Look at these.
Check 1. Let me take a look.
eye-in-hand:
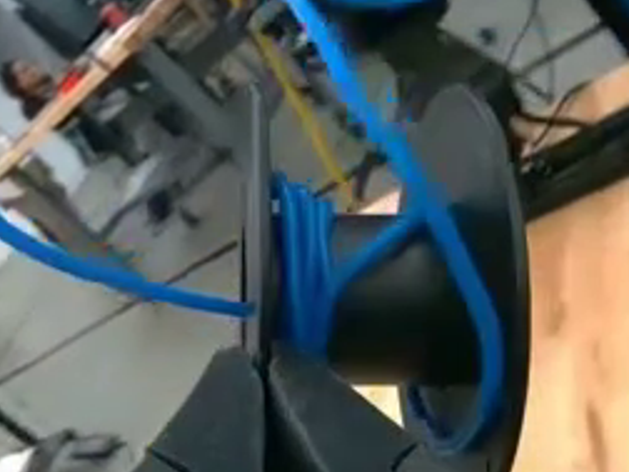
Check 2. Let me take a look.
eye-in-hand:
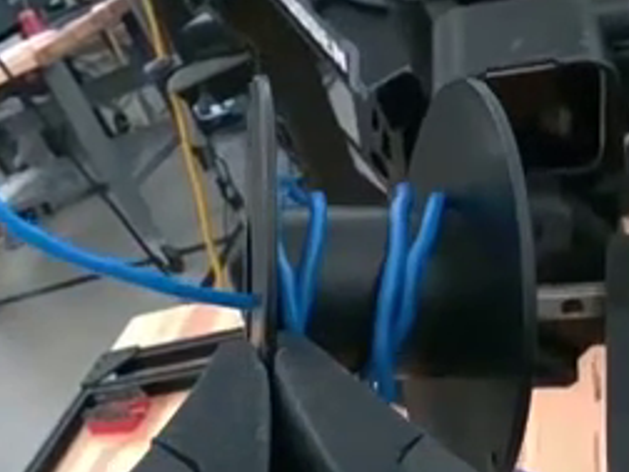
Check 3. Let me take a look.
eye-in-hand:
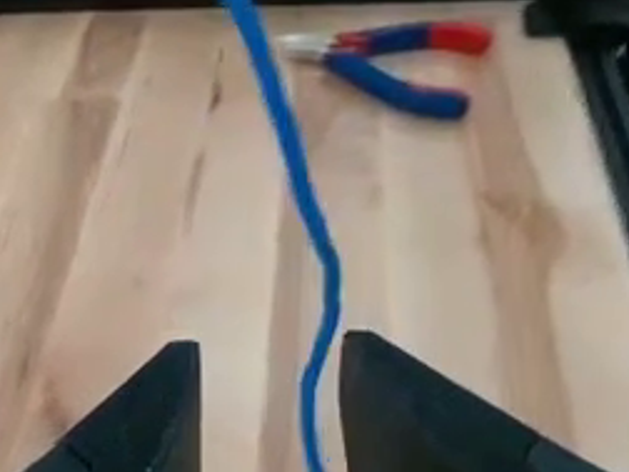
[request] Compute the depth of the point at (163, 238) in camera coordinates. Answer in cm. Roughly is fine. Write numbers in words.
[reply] thirty-four centimetres
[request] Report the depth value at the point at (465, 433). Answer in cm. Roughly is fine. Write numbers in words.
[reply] eight centimetres
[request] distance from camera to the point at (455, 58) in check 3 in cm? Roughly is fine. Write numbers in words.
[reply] forty-three centimetres
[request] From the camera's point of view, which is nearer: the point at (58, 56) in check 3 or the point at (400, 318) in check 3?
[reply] the point at (400, 318) in check 3
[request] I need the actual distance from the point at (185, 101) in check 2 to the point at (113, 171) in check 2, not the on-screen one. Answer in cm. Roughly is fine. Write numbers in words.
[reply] two hundred seven centimetres
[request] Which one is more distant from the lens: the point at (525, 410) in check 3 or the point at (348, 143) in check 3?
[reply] the point at (348, 143) in check 3
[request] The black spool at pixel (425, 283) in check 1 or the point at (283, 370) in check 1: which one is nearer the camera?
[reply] the point at (283, 370) in check 1
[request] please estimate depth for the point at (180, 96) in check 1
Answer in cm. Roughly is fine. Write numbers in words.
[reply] three hundred fifteen centimetres
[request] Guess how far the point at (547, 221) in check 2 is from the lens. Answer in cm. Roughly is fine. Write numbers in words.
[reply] twenty-seven centimetres
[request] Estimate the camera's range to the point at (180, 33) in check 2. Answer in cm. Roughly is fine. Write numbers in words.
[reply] one hundred eleven centimetres
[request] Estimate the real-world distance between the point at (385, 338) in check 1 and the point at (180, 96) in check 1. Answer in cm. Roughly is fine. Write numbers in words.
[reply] three hundred eleven centimetres
